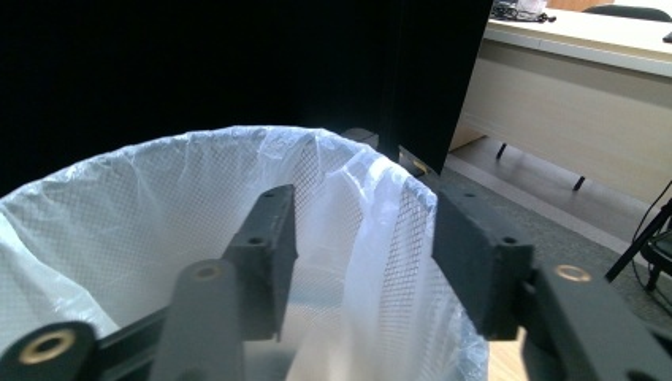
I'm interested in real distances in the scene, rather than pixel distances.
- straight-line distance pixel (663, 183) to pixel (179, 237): 1.75m
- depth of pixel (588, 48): 1.31m
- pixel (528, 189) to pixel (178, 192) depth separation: 1.59m
